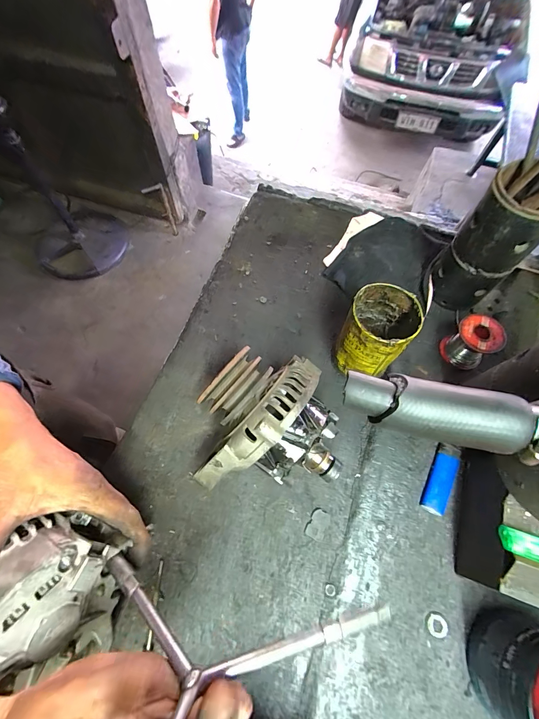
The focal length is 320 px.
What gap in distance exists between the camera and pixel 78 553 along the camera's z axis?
0.793ft

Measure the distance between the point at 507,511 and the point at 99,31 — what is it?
1507 millimetres

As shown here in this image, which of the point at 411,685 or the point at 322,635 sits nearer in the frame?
the point at 322,635

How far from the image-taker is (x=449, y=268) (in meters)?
0.42

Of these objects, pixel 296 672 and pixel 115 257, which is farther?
pixel 115 257

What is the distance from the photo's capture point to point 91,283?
5.040ft

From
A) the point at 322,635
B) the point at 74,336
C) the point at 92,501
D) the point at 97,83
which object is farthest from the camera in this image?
the point at 74,336

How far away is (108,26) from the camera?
92.9 centimetres

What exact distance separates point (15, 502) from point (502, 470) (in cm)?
35.2

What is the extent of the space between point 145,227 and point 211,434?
5.474 ft

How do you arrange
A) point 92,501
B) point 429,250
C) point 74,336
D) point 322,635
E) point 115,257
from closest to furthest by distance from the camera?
point 322,635, point 92,501, point 429,250, point 74,336, point 115,257

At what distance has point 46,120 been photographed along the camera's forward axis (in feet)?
4.26

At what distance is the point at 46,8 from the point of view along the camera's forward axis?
97.7 centimetres

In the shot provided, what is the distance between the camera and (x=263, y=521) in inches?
13.94

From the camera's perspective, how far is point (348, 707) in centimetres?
29.1

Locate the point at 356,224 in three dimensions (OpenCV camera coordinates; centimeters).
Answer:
(14.3, -22.3, 52.7)

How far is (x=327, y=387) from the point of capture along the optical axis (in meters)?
0.42

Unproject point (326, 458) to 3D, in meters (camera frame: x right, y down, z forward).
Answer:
(0.061, 0.104, 0.335)

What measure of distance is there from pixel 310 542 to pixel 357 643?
94 mm

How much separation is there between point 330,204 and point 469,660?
609 mm

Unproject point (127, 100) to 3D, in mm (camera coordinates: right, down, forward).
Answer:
(-506, -923, 1132)

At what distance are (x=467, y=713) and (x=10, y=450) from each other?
1.517ft

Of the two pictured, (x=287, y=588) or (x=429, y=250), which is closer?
(x=287, y=588)
